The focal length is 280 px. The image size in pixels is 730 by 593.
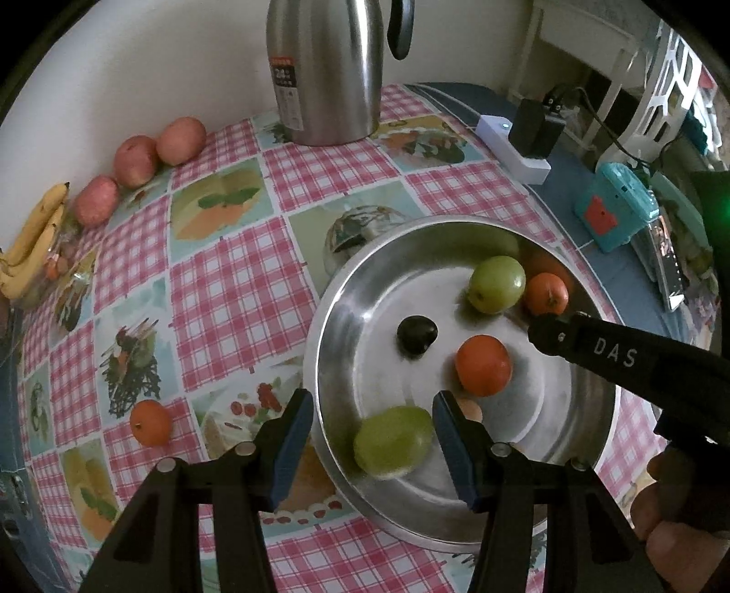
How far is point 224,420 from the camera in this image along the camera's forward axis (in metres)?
0.17

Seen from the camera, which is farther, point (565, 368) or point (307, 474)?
point (565, 368)

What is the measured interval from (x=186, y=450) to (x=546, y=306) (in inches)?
11.72

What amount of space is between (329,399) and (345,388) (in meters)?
0.02

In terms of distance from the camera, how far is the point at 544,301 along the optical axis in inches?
7.19

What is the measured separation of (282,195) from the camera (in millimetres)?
248

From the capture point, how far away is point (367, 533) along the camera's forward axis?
15.0 centimetres

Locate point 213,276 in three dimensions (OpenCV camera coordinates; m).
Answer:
(-0.137, -0.039, 0.216)

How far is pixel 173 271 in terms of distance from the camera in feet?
0.72

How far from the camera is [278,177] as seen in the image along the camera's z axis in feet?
0.85

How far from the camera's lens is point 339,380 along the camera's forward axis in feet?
0.57

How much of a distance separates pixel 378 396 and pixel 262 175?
25.6 centimetres

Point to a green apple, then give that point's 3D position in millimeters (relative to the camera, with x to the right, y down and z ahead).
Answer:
(393,442), at (13, 65, 141)

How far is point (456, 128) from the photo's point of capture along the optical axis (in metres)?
0.30

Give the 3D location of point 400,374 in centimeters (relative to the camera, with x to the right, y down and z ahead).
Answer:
(2.1, 3.7, 19.1)

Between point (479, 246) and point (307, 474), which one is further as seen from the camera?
point (479, 246)

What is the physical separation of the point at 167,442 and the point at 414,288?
23.5cm

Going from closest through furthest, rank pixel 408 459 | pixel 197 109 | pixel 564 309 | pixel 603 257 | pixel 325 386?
pixel 408 459 → pixel 325 386 → pixel 564 309 → pixel 603 257 → pixel 197 109
